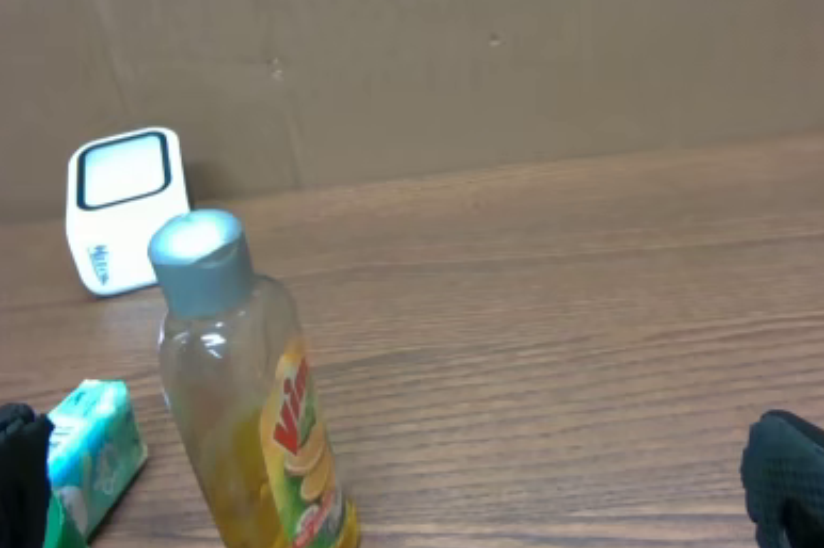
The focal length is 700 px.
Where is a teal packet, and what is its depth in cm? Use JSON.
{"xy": [94, 457], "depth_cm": 32.0}
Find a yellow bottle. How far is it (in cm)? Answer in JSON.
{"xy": [233, 350], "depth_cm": 22.8}
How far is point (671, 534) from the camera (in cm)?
28.0
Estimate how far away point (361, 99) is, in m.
0.62
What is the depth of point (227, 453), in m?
0.24
